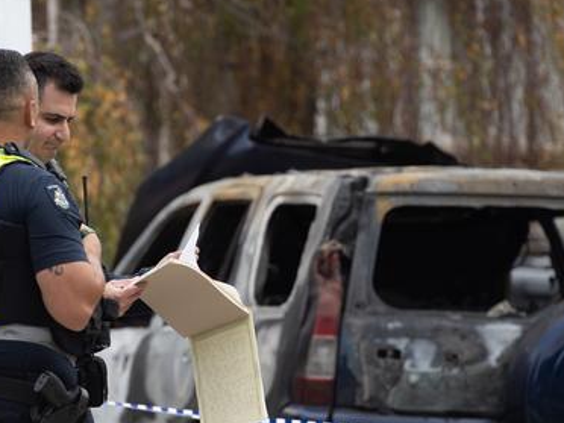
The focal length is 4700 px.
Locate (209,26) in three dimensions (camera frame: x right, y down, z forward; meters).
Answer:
(-0.46, -1.18, 30.12)

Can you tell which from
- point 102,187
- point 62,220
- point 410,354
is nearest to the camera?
point 62,220

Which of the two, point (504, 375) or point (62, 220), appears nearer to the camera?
point (62, 220)

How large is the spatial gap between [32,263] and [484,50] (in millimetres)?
19885

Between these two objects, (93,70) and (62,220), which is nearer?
(62,220)

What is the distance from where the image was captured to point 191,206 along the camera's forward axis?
1958 centimetres

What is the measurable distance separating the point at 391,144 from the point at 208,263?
4.51m

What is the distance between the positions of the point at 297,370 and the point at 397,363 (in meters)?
0.35

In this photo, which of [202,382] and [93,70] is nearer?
[202,382]

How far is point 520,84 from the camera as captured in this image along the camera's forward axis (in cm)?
3093

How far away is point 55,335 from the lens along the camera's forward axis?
448 inches

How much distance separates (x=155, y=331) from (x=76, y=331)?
25.2ft

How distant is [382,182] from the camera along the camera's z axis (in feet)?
55.0

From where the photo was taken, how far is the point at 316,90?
30.7m

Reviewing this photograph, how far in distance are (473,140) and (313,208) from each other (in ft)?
39.8

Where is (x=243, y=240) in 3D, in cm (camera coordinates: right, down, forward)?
(-15, 11, 1795)

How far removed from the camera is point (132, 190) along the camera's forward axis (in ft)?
90.1

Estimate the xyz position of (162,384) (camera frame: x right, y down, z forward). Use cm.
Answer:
(-47, 68, 1846)

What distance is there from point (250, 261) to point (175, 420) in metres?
0.83

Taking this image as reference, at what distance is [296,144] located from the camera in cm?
2360

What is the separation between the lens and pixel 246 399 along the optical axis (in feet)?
39.0

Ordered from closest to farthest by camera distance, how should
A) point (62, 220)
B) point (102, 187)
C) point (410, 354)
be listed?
point (62, 220)
point (410, 354)
point (102, 187)

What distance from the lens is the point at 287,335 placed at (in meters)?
16.5
